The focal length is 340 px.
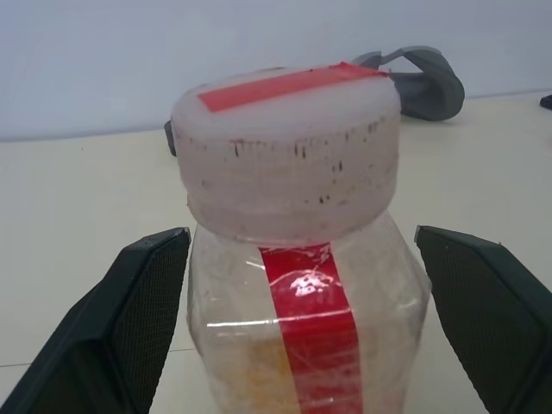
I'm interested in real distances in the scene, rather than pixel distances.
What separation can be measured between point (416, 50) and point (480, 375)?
1.240 feet

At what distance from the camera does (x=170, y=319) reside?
0.271 ft

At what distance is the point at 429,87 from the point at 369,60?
9.2cm

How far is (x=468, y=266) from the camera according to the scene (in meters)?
0.077

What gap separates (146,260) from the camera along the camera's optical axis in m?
0.072

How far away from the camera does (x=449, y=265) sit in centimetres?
8.5

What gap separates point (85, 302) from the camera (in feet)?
0.205

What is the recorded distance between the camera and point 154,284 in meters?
0.073

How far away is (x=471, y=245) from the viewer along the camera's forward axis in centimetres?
7.7

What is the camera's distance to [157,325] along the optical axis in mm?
74

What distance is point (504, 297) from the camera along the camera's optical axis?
65mm

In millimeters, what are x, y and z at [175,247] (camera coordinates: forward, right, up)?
(88, -26, -9)

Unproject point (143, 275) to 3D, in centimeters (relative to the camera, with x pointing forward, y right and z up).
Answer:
(6.8, -2.7, -1.3)

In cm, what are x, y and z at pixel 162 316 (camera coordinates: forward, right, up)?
(7.7, -2.6, -2.4)
